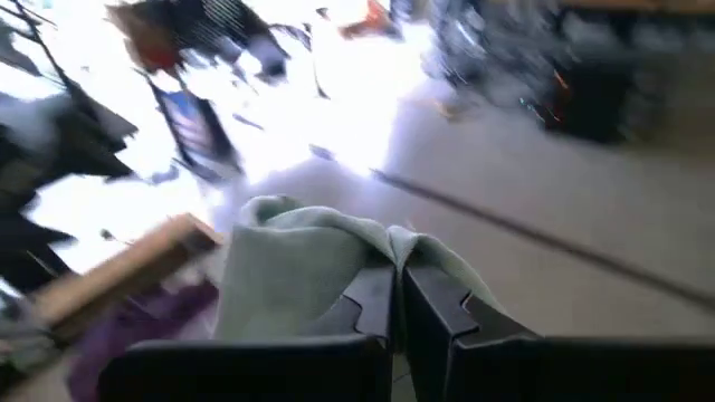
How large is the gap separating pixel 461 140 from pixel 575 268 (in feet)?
4.099

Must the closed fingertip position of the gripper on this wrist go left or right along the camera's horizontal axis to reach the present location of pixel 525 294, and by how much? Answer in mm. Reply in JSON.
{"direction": "right", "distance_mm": 735}

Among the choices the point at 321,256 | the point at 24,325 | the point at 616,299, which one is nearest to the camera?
the point at 321,256

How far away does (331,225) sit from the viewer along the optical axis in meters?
0.110

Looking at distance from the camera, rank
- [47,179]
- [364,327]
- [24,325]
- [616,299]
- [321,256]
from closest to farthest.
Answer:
[364,327]
[321,256]
[47,179]
[24,325]
[616,299]

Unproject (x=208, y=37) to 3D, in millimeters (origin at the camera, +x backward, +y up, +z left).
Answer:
(-2304, 1057, 979)

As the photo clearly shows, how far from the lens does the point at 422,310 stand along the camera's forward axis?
0.074 meters

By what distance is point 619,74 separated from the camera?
226.4 centimetres

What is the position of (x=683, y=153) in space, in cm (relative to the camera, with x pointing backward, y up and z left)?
(-231.9, 31.5, -208.4)

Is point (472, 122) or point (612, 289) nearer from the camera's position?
point (612, 289)

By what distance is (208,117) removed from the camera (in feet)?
8.350

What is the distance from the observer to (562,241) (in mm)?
1847

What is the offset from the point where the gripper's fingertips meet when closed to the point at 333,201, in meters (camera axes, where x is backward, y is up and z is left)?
(-2.133, 0.023, 0.180)

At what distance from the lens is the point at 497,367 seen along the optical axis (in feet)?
0.144

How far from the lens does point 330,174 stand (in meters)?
2.460

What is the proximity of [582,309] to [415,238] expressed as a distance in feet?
5.860

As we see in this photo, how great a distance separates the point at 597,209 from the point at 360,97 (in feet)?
7.026

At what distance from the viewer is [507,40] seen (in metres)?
2.795

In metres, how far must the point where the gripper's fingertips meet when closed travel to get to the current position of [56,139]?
0.311

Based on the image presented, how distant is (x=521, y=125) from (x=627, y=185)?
0.863 m

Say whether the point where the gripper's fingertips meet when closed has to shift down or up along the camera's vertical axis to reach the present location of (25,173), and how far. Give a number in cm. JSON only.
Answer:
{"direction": "up", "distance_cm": 4.0}

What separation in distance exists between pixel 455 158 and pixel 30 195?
7.902 feet

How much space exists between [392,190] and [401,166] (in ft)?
0.843

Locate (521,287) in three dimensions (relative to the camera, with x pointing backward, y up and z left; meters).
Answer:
(-1.661, -0.393, -0.737)

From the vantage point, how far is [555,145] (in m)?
2.508

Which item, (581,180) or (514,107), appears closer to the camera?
(581,180)

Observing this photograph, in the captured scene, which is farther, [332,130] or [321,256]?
[332,130]
